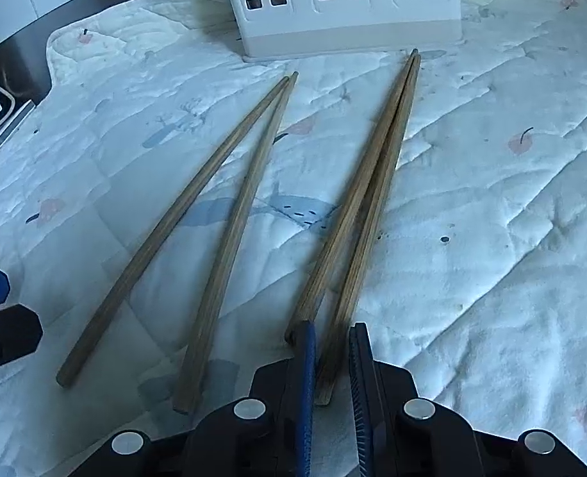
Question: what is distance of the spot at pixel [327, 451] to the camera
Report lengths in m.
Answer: It's about 0.10 metres away.

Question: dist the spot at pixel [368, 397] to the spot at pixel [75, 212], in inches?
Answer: 8 inches or so.

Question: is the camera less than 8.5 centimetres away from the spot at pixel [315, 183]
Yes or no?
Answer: No.

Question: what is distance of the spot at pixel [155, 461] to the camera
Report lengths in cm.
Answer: 7 centimetres.

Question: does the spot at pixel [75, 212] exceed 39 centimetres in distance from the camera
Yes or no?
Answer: No.

